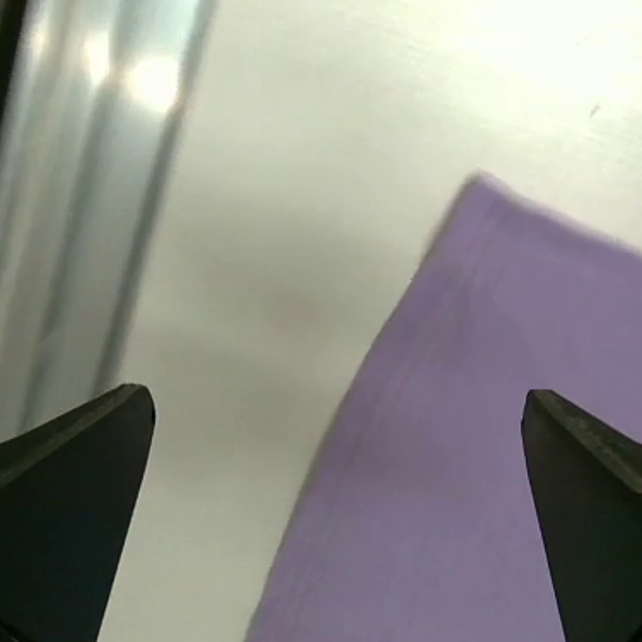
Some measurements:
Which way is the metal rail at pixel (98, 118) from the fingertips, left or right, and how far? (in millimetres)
Just about 99 mm to the left.
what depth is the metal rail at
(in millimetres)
Around 266 mm.
